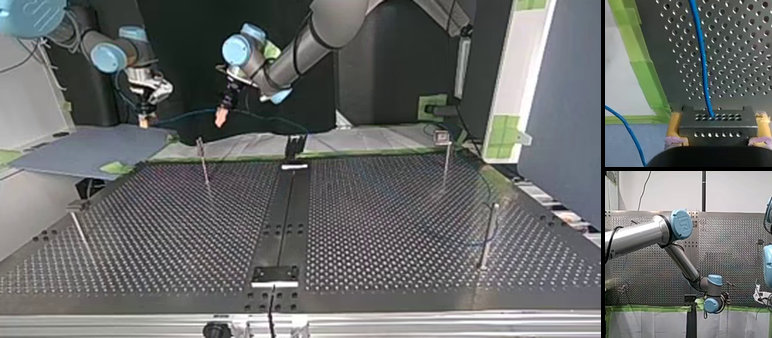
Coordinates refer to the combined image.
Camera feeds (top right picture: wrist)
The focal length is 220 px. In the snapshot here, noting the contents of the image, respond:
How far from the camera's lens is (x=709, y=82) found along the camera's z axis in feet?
1.288

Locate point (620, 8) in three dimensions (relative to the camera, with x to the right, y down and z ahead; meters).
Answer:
(-0.101, -0.114, 0.355)

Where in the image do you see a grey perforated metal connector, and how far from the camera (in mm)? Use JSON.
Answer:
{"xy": [732, 127], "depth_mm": 105}

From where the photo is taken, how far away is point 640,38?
378mm

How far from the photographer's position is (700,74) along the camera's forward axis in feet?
1.264

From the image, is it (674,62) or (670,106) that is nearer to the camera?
(674,62)

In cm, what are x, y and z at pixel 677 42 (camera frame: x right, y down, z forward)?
(-1.7, -6.7, 36.6)

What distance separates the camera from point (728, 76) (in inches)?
14.97

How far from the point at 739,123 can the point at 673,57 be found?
11.35 inches

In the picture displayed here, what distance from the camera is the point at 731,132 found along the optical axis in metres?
0.106

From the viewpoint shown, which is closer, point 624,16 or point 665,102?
point 624,16

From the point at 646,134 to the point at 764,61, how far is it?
0.317 meters

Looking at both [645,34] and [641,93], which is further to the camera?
[641,93]

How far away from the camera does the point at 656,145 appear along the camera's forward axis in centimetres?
52.9

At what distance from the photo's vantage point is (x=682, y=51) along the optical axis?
1.222 ft

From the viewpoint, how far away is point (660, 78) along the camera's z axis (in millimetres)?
416

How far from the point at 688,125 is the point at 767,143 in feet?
0.133

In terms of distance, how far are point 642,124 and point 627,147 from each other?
0.301ft
